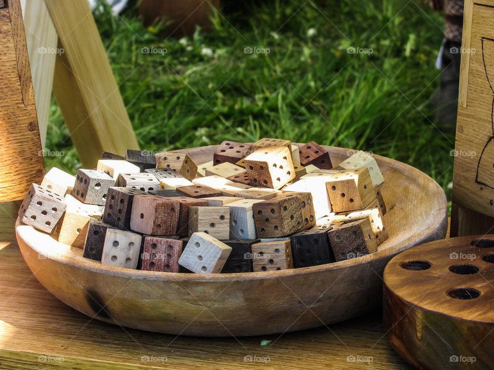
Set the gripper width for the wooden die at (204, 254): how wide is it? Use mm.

23 mm.

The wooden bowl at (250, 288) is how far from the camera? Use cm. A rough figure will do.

45 cm.

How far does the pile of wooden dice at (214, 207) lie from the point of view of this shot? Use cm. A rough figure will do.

52 cm.

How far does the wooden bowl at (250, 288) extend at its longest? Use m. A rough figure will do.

0.21 m.

